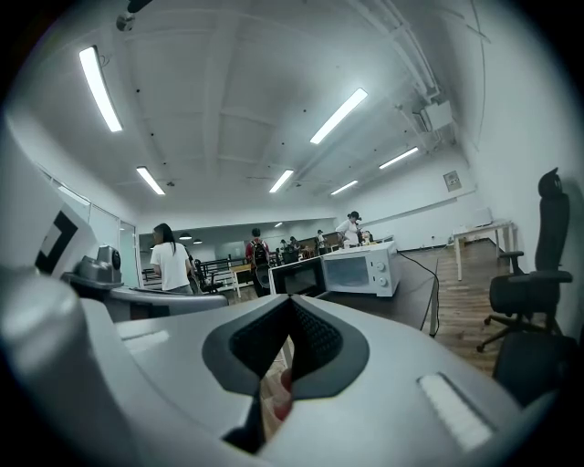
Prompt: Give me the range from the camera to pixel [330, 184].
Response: 560 centimetres

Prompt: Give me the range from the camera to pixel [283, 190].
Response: 554 centimetres

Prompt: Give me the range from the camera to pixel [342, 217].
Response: 630 centimetres

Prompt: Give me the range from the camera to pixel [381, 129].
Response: 269 centimetres

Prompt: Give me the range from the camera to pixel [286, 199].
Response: 566 centimetres

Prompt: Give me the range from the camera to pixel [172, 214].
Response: 385 centimetres

